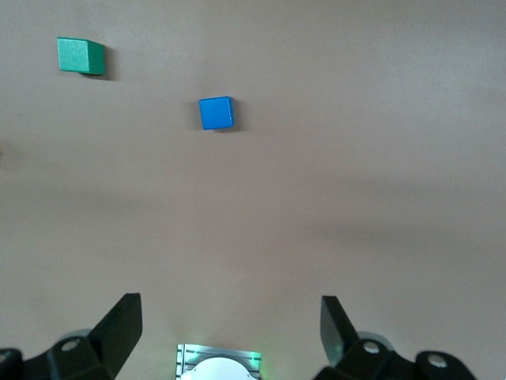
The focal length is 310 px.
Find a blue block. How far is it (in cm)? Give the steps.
Position in the image: (217, 110)
Edge pixels: (215, 97), (219, 128)
Size in the image = sqrt((219 - 215)**2 + (128 - 97)**2) = 31 px
Real size ~ 5.0 cm
Depth = focal length * real size / size in the image = 310 * 5.0 / 31 = 50.0 cm
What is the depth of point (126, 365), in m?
0.73
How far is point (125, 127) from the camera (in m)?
0.56
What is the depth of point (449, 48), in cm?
51.0
